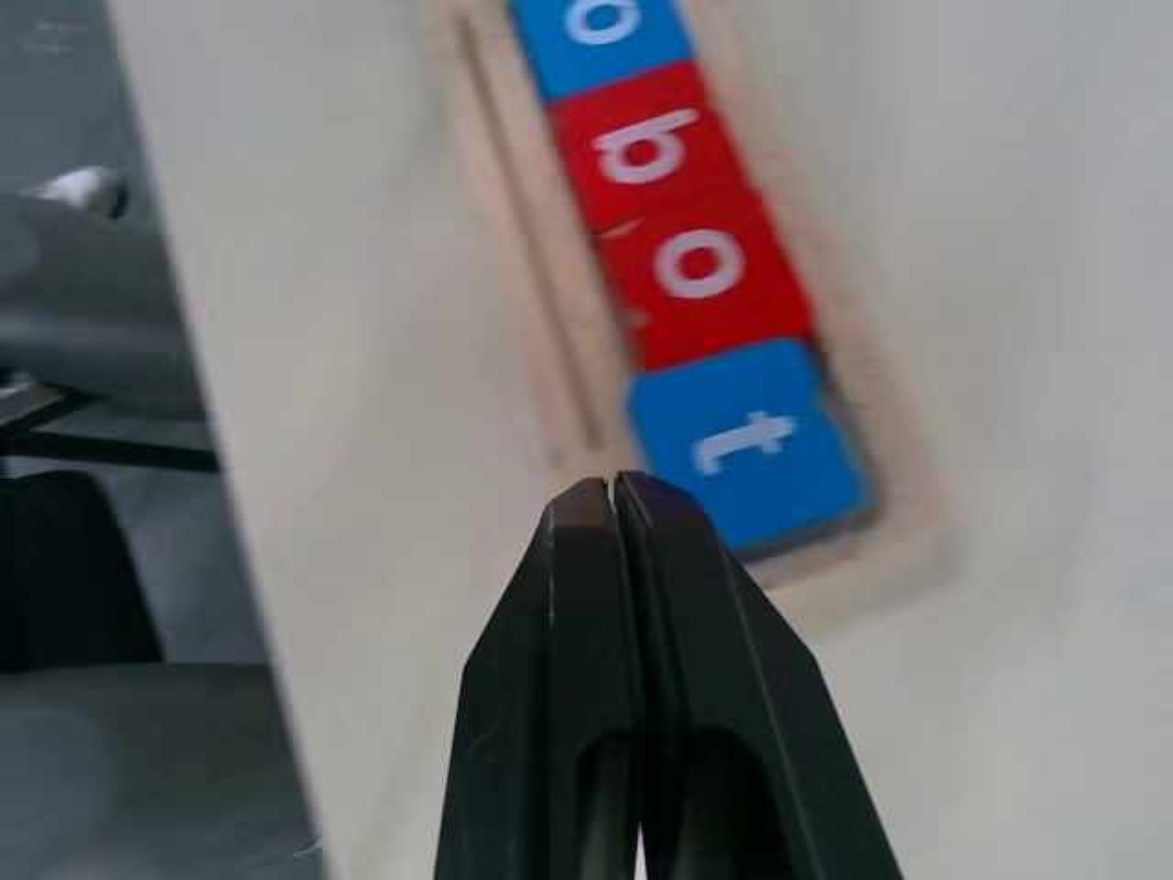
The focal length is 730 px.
Estimate depth: the red block seen at (646,145). Approximately 139 millimetres
Is the breadth of the red block seen at (646,145) smaller than 14 millimetres? True or false? False
